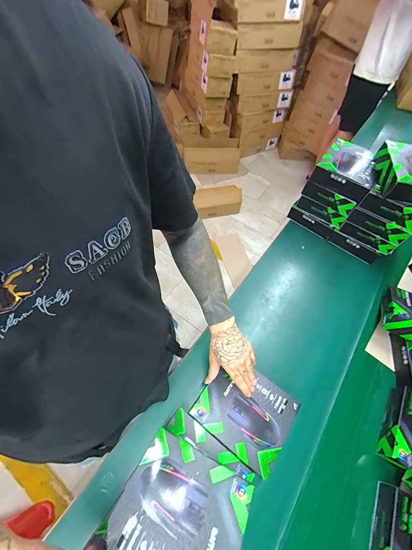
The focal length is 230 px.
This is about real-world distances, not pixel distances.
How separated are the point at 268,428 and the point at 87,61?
590mm

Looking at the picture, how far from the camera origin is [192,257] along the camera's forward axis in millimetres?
422

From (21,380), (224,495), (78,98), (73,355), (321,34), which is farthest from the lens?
(321,34)

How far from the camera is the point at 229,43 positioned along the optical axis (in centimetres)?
139.6

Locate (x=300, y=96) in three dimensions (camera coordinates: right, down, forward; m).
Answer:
(0.782, -1.468, 1.935)

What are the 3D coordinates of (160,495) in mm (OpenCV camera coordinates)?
(-69, 334, 355)

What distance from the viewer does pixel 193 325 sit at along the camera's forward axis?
137.1cm

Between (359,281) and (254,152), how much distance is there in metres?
1.990

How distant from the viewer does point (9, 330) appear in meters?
0.193

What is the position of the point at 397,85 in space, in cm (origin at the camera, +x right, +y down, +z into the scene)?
(105.2, -104.1, 129.2)

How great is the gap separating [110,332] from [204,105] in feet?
6.585

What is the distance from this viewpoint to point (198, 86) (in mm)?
1740

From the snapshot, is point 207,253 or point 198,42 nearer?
point 207,253

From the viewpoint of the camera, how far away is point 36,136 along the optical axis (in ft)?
0.507

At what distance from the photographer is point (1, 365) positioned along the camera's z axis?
0.197 meters

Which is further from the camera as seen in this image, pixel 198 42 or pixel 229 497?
pixel 198 42

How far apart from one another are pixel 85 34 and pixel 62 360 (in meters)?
0.276

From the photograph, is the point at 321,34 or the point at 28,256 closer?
the point at 28,256

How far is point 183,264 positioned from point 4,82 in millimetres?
325

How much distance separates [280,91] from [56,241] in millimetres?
2179

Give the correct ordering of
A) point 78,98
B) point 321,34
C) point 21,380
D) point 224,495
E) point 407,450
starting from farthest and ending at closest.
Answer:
1. point 321,34
2. point 407,450
3. point 224,495
4. point 21,380
5. point 78,98

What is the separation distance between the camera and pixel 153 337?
37.5 cm

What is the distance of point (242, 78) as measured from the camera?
169.7 centimetres
